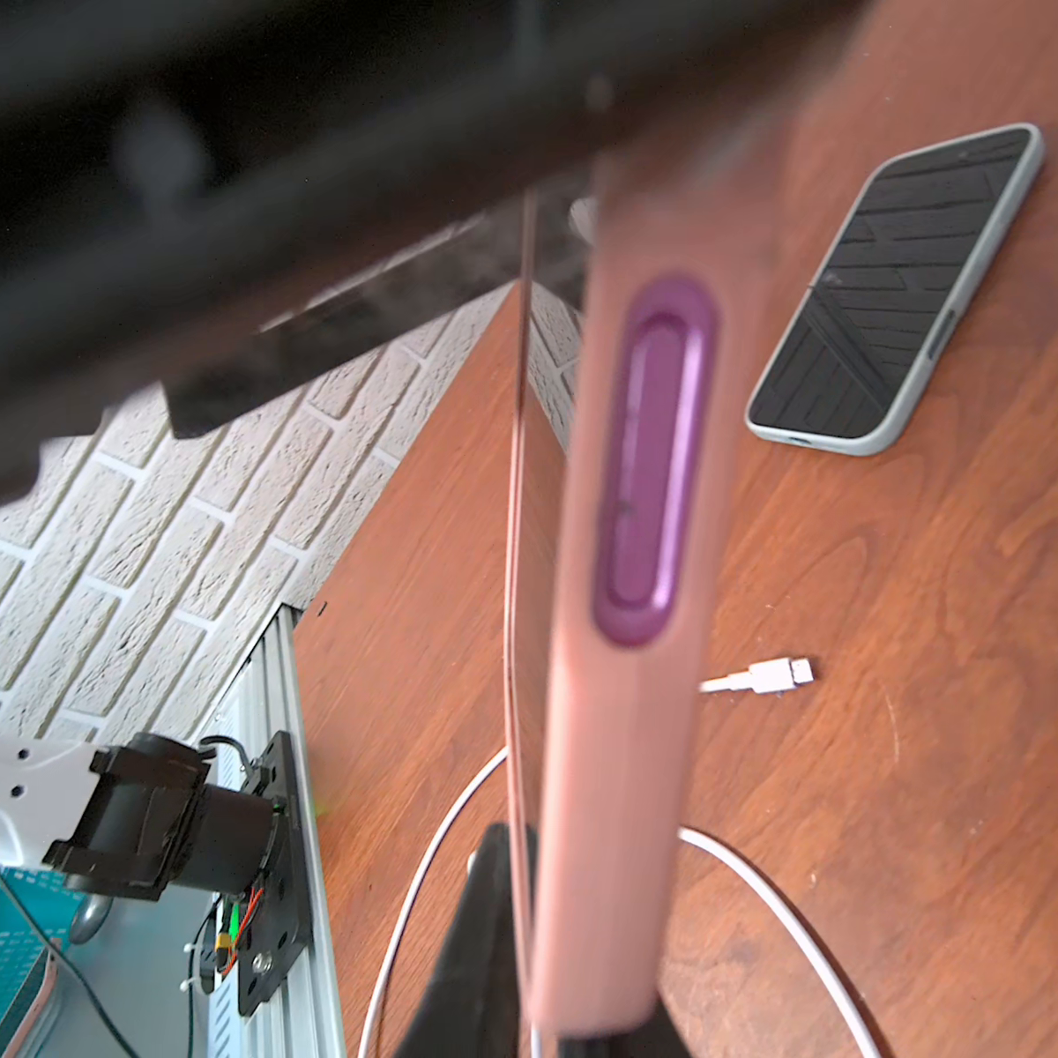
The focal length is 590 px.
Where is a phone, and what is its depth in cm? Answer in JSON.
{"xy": [853, 361], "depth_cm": 26.8}
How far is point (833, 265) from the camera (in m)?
0.305
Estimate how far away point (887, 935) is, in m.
0.174
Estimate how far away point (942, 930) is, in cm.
16.5
